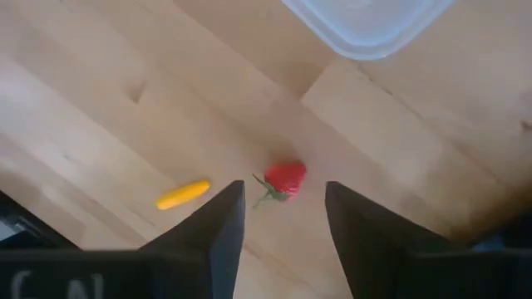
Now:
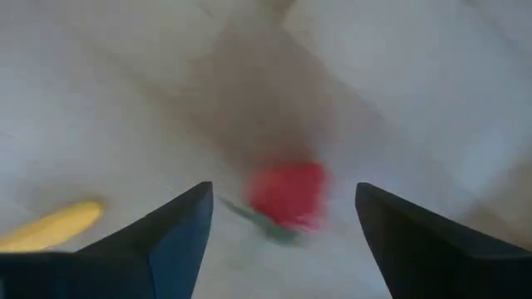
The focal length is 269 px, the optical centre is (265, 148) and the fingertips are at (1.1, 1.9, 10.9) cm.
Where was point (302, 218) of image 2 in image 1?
[291, 189]
